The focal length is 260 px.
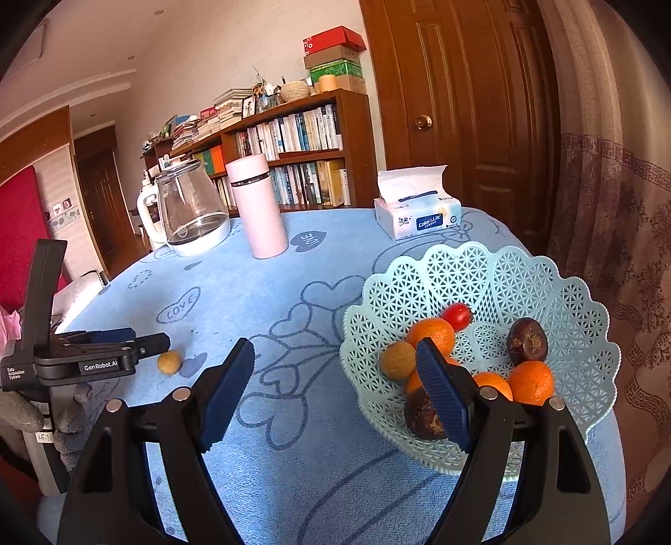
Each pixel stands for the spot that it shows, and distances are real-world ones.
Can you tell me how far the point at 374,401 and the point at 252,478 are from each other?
0.333 feet

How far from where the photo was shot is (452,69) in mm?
718

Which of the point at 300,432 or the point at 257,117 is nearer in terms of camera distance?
the point at 300,432

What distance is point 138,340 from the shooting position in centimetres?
16.9

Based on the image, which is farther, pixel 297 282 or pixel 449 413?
pixel 297 282

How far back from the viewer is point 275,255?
409mm

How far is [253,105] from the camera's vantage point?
1111 mm

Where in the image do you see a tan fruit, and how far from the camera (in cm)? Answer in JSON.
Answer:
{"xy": [398, 360], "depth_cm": 16.4}

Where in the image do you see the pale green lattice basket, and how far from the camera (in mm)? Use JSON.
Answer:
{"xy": [482, 272], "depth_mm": 227}

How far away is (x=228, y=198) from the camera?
1573 millimetres

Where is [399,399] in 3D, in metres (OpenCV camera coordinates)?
(0.045, 0.086, 0.158)

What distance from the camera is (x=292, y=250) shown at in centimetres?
41.4

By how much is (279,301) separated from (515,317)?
25.7 centimetres

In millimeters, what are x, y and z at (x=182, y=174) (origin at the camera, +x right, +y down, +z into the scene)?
(-299, -199, 422)

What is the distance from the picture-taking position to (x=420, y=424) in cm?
11.6

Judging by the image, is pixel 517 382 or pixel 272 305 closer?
pixel 517 382

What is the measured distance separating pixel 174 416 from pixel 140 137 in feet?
12.661

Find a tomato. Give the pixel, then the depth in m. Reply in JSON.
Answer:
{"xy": [457, 314], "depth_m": 0.201}

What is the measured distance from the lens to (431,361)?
9.4 centimetres

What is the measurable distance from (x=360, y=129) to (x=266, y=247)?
33.18 inches
